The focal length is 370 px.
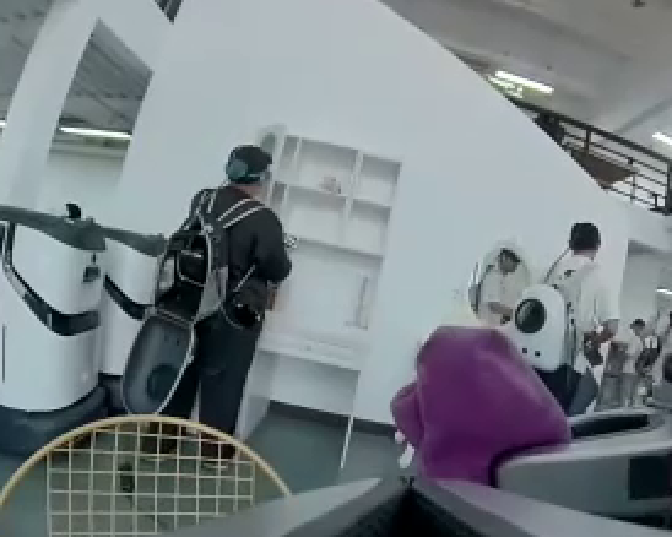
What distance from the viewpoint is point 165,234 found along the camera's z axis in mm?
2678

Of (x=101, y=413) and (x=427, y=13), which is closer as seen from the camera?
(x=101, y=413)

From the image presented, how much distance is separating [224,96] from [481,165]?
6.514ft

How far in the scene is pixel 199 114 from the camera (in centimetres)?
272.2

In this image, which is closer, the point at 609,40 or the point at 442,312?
the point at 442,312

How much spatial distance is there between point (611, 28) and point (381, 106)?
204.11 inches

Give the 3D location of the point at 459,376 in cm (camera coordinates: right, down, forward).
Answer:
(5.3, 4.7, 15.1)

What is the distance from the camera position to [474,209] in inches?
98.86

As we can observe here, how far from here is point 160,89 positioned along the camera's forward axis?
2.786 meters

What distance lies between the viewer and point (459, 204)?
99.16 inches

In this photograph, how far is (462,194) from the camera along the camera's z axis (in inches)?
99.30

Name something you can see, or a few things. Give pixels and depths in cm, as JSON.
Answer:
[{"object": "cloth", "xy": [474, 405], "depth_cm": 14.6}]

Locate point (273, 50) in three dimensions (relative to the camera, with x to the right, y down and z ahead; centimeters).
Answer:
(-52.1, -168.0, 270.3)

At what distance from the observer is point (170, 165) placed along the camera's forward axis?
2.719 m

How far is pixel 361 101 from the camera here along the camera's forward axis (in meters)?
2.613

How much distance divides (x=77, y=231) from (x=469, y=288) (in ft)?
7.647

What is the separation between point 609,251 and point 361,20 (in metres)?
2.695

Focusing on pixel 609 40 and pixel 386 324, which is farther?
pixel 609 40
